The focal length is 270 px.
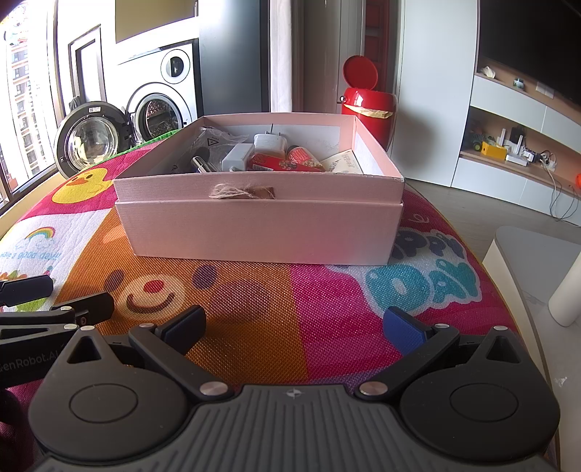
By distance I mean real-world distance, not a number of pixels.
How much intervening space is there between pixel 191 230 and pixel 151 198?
1.40 inches

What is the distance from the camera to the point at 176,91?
1.102 meters

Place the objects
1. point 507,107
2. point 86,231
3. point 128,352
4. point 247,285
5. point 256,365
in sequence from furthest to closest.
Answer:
point 507,107
point 86,231
point 247,285
point 256,365
point 128,352

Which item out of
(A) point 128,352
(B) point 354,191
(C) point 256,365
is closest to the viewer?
(A) point 128,352

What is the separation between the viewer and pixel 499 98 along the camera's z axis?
3.514 feet

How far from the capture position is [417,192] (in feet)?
1.032

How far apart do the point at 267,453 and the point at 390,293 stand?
0.147m

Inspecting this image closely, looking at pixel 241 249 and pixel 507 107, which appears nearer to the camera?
pixel 241 249

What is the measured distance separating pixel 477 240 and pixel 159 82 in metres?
1.799

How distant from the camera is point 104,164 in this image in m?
0.373

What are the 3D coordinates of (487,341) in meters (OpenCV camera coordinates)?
(0.062, 0.031, 0.067)

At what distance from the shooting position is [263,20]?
2.783 ft

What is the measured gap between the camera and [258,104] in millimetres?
1099

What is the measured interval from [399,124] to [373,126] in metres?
0.481

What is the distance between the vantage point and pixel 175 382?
58 mm

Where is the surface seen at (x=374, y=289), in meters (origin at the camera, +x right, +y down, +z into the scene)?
(0.052, 0.030, 0.171)

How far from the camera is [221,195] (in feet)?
0.506

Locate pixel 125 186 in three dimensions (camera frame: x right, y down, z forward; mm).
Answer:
(-117, -40, 157)

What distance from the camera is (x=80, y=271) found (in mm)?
179

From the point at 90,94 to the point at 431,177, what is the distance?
7.802 feet

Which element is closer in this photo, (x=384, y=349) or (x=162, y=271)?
(x=384, y=349)

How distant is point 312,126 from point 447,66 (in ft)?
4.590

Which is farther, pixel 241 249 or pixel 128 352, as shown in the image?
pixel 241 249
